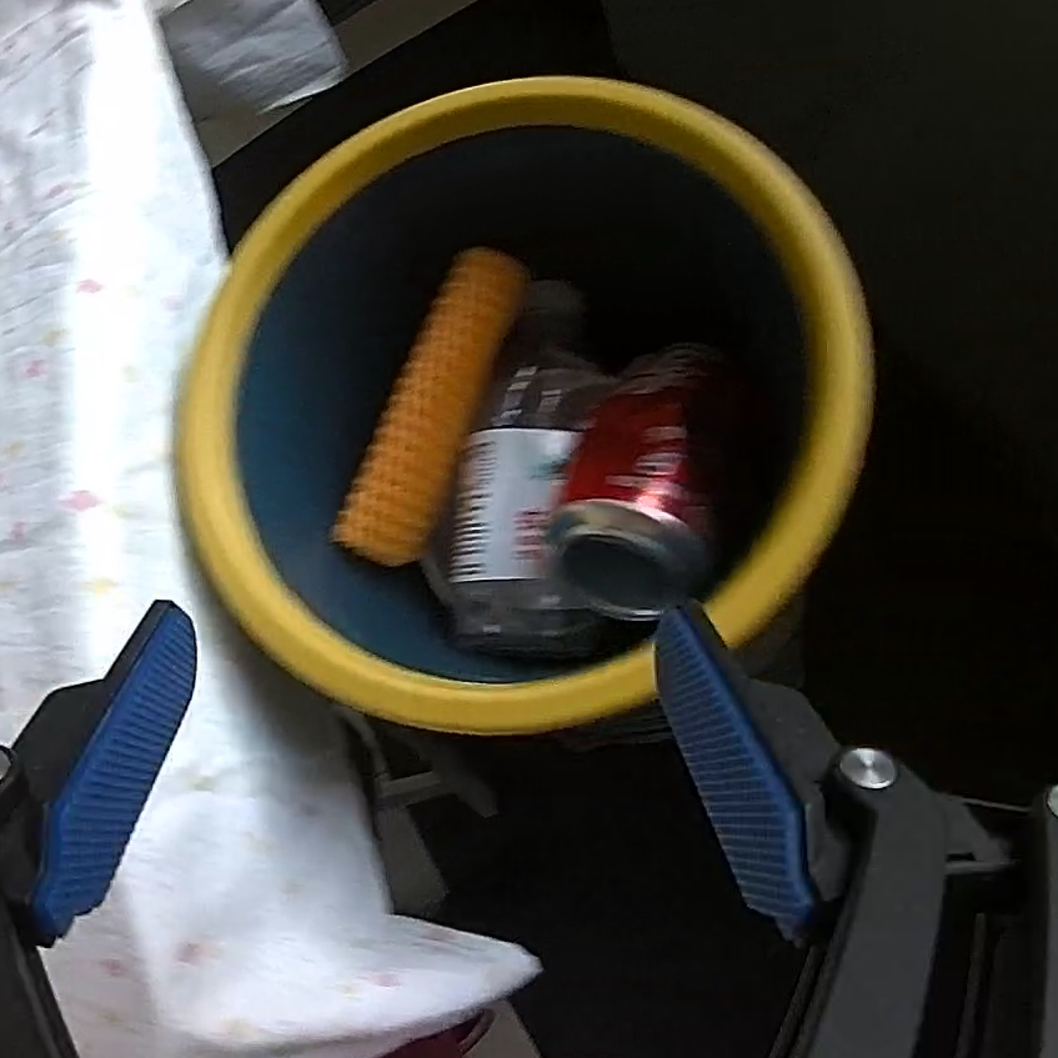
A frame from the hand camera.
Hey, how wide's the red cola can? 5.5 cm
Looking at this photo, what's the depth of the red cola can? 24.9 cm
